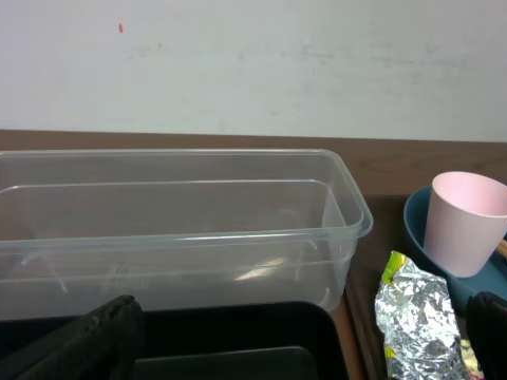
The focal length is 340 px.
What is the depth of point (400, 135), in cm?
63.5
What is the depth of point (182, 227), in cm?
35.9
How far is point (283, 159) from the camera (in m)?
0.338
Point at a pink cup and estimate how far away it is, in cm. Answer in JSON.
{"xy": [461, 235], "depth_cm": 29.6}
